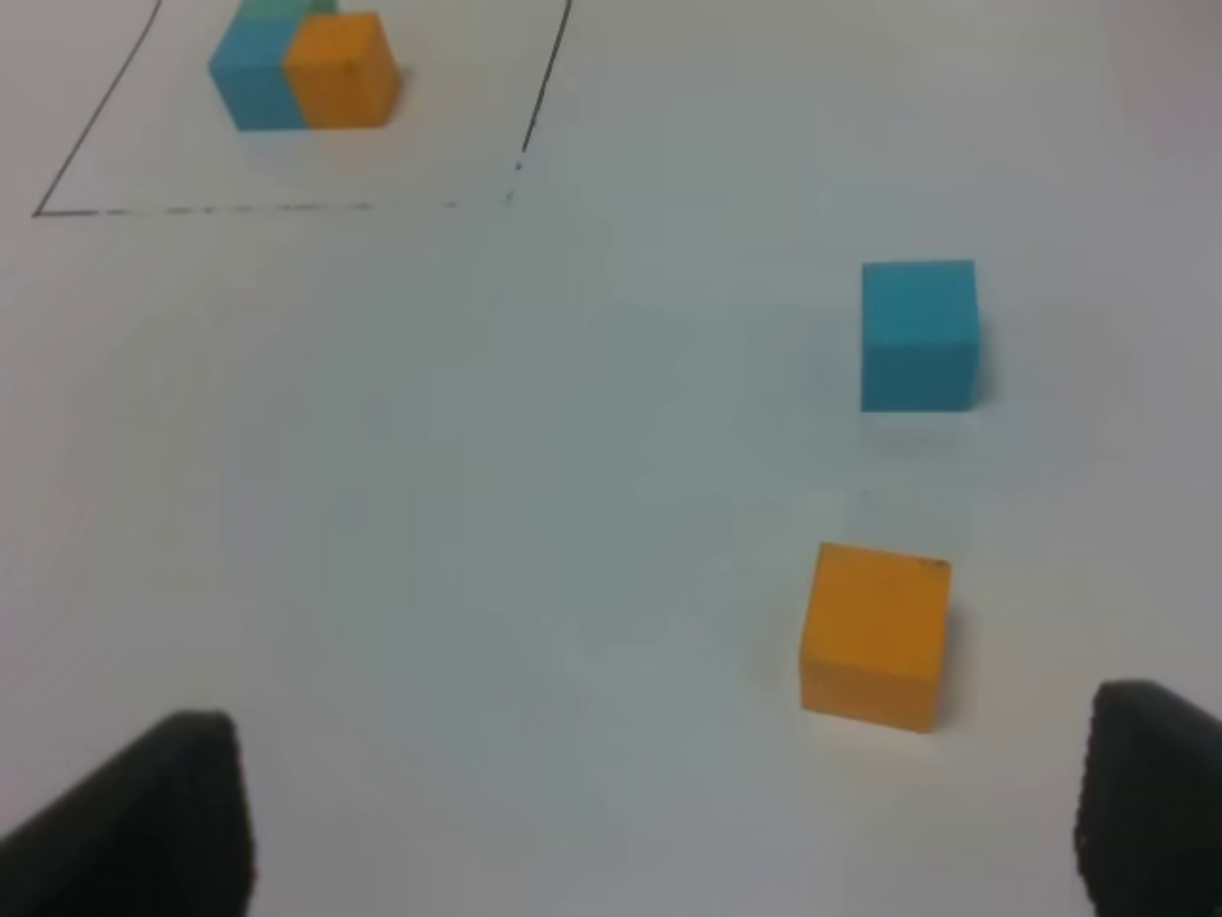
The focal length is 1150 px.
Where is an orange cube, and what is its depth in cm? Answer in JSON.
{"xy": [875, 637], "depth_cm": 34.6}
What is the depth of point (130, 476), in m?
0.484
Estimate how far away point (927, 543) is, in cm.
40.5
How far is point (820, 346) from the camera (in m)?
0.468
